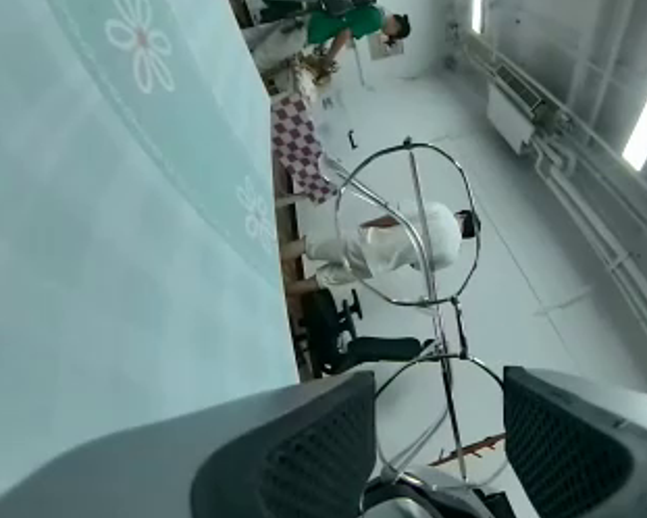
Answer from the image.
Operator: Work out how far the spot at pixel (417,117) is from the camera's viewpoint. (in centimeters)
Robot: It's about 393.1 centimeters away.
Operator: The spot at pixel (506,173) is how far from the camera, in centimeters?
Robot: Somewhere near 304.3 centimeters.
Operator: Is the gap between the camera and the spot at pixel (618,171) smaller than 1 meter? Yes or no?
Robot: no
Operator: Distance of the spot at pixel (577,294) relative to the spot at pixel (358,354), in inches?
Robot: Looks like 79.2 inches.
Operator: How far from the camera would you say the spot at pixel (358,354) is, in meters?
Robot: The camera is 1.967 meters from the spot at pixel (358,354).
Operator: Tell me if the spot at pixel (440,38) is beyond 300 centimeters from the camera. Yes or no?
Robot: yes
